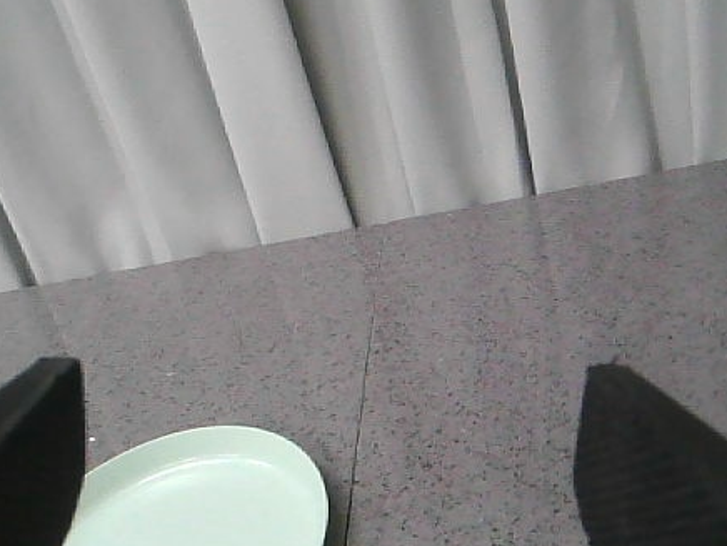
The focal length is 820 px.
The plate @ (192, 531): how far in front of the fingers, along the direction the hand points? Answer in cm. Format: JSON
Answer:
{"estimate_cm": 26.7}
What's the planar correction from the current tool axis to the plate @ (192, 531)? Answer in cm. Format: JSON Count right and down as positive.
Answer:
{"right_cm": -7.9, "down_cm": 26.2}
